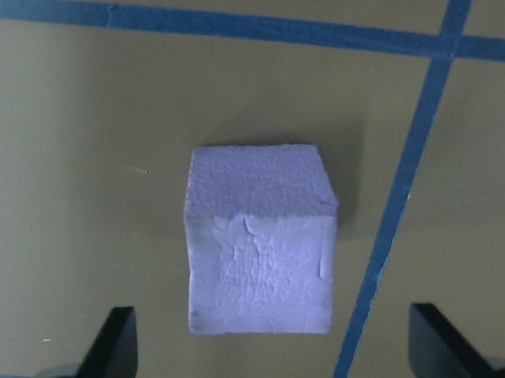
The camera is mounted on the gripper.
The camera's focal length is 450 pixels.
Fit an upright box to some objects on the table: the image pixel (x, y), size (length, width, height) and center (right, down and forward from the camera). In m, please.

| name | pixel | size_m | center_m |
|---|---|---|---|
| white foam block | [261, 221] | [0.057, 0.055, 0.064] | [0.002, 0.017, 0.198] |

